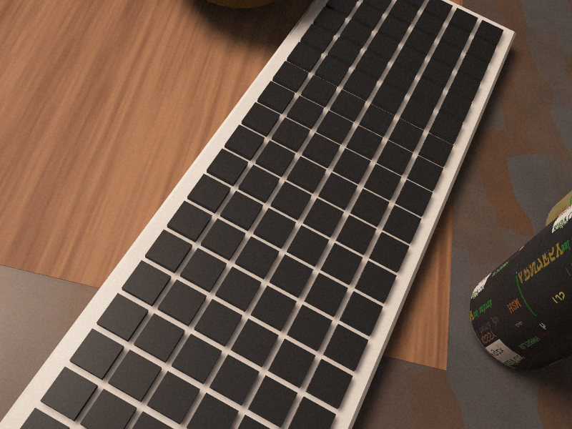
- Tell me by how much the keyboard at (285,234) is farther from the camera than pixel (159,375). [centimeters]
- approximately 4.1 cm
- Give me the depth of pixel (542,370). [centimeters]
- approximately 30.3 cm
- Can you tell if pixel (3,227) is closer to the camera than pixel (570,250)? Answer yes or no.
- no
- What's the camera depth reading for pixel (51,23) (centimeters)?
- approximately 35.8 cm
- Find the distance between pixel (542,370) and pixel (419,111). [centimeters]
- approximately 15.8 cm
